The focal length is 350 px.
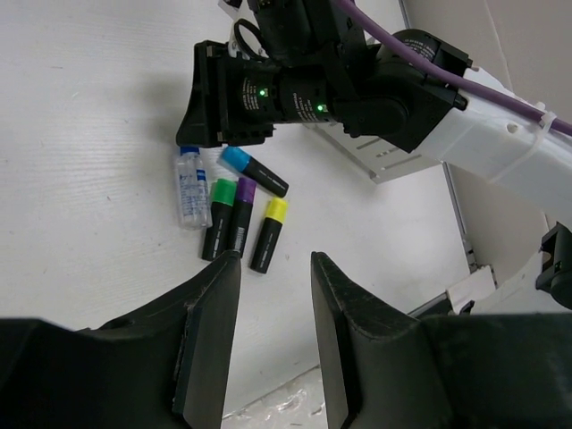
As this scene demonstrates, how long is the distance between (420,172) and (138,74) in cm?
55.1

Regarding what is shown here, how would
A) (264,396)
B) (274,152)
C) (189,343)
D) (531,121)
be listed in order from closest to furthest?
(189,343), (531,121), (264,396), (274,152)

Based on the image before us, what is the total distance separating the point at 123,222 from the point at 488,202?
750mm

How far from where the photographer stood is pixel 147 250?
1.276 ft

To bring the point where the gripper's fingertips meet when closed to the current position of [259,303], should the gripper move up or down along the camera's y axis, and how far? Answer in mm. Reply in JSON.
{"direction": "down", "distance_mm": 94}

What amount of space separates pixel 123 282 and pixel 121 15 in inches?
12.45

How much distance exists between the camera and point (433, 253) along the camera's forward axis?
70.2cm

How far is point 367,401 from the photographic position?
0.195ft

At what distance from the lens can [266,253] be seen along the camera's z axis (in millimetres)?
461

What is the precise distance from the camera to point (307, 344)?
1.612ft

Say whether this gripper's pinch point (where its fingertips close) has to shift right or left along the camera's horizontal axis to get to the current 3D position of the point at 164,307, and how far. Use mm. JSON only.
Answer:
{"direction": "left", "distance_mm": 24}

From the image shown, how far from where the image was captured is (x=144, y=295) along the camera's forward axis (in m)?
0.38

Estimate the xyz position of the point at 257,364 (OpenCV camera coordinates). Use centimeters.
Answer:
(-3.9, 18.4, 44.3)

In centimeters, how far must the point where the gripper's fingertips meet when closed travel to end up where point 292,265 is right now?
35.3

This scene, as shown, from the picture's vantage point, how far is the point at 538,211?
71.3 cm

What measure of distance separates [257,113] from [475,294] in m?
0.66

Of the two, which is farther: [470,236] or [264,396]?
[470,236]

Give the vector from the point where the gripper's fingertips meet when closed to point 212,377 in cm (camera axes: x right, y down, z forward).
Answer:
(-1.6, 2.8, -5.2)

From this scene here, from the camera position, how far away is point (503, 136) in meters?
0.25

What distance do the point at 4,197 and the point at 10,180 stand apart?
17 millimetres

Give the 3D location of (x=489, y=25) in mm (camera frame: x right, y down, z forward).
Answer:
(415, -401, 715)

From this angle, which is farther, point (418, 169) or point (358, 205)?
point (358, 205)

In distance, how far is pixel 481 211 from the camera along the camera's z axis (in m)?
0.80

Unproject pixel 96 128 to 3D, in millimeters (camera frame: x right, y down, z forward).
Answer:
(-209, -100, 379)

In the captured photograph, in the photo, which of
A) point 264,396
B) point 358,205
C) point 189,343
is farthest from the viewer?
point 358,205

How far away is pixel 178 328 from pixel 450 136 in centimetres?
25.7

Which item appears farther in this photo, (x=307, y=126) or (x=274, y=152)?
(x=307, y=126)
